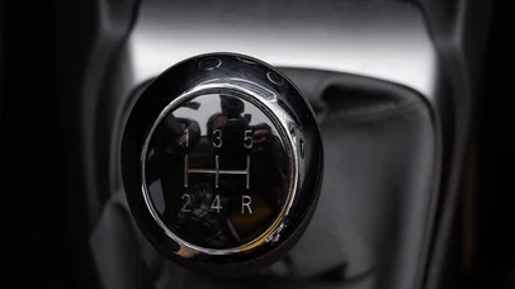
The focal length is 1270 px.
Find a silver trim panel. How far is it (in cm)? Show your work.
Location: (286, 31)
Edges: (136, 23), (430, 41)
Span in the image = sqrt((430 - 136)^2 + (41 - 23)^2) = 295 px
Real span ≈ 11.5 cm
Depth = focal length * real span / span in the image = 1270 * 11.5 / 295 = 49.5 cm
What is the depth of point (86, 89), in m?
0.507
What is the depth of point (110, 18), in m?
0.503
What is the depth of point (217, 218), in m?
0.423
